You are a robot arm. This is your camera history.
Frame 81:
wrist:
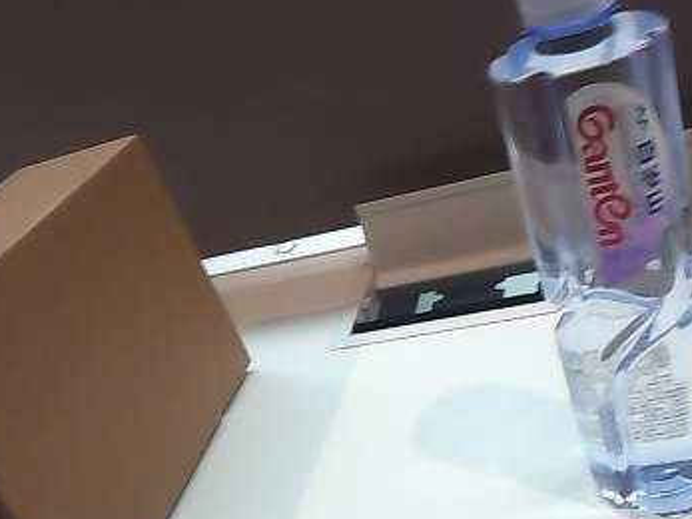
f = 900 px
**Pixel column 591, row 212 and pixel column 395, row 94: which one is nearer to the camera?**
Pixel column 591, row 212.

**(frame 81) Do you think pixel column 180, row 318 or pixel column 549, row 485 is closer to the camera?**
Pixel column 549, row 485.

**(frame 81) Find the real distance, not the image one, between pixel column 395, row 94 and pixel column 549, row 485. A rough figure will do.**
33 cm.

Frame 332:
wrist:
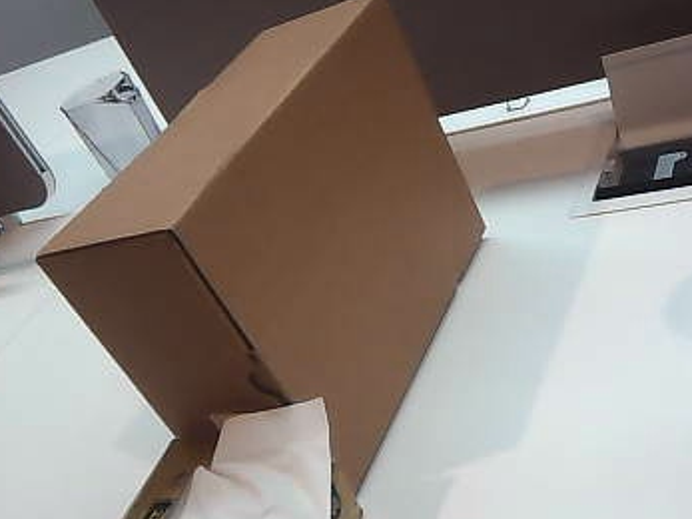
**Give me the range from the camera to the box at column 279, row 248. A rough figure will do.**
42 cm.

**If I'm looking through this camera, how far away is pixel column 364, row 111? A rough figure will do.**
50 cm.

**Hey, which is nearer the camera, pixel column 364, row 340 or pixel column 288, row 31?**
Pixel column 364, row 340.

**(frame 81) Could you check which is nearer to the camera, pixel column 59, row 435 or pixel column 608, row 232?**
Pixel column 608, row 232.

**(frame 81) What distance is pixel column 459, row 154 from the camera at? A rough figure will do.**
67 cm.

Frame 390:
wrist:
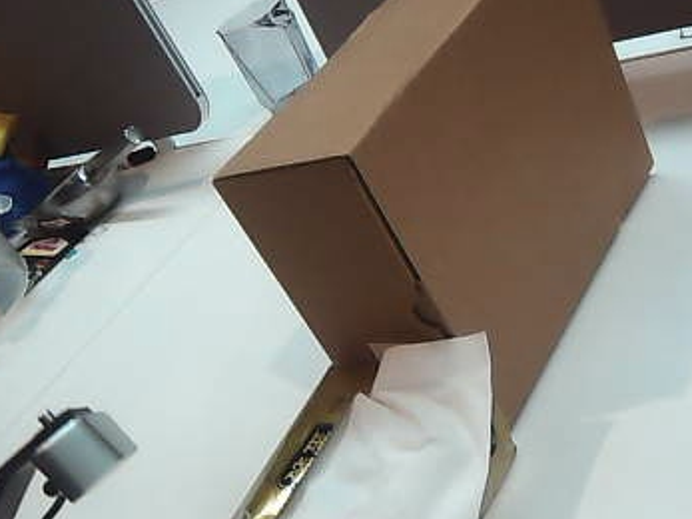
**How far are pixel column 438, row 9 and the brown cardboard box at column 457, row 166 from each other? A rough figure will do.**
9 cm.

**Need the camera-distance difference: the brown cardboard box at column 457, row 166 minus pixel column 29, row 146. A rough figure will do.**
-72 cm.

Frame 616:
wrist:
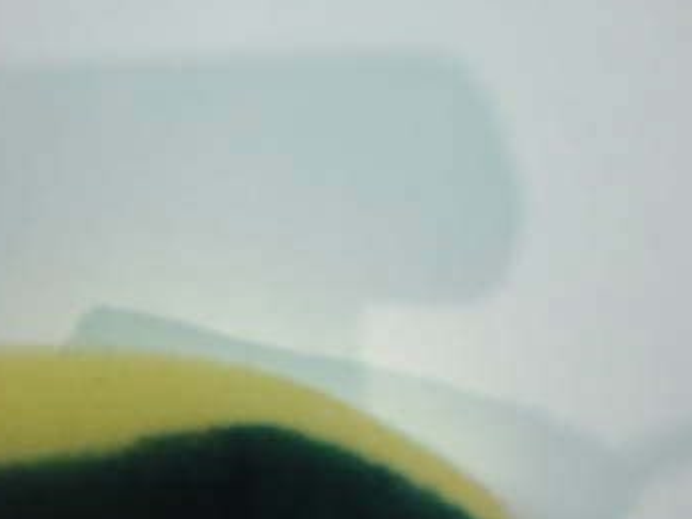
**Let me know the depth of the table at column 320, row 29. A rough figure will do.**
10 cm.

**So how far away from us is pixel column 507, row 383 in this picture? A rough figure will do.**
9 cm.

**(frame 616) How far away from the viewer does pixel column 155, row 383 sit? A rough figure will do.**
9 cm.

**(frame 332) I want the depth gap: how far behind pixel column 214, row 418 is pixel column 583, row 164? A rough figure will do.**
19 cm.

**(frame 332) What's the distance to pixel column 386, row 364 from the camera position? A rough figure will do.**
49 cm.

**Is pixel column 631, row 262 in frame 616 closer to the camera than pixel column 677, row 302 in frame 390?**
Yes.

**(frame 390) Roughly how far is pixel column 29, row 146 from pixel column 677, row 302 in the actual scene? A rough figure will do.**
88 cm.

